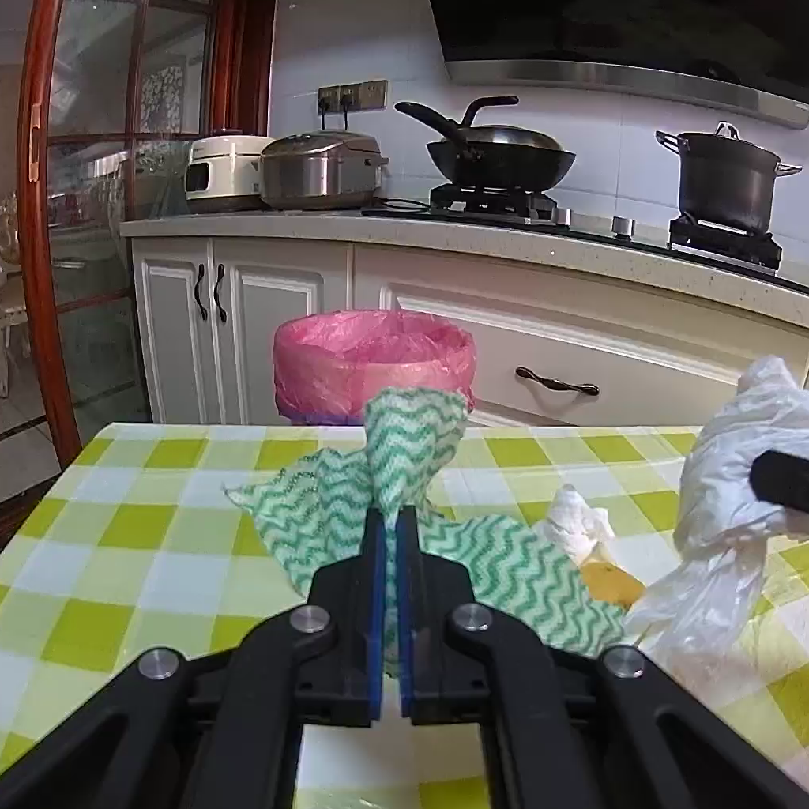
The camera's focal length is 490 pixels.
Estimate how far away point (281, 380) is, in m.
0.542
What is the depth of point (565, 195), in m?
1.084
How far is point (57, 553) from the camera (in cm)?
29.6
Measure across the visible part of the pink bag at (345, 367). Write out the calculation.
Real span ≈ 23.2 cm
Edge pixels: (273, 370), (476, 362)
Span in pixels = sqrt((476 - 273)^2 + (370 - 362)^2) = 203 px
